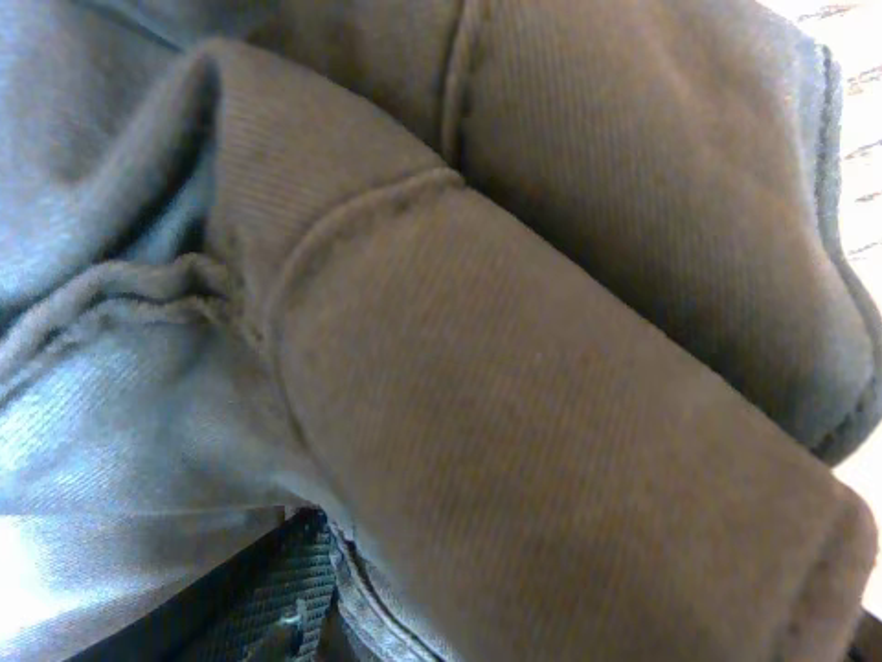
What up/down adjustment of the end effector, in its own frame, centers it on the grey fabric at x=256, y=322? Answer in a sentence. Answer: Go 4.5 cm up.
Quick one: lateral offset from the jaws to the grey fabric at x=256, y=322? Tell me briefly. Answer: Close to 2.7 cm left.
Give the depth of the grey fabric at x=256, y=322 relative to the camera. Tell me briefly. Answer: About 6.3 cm.
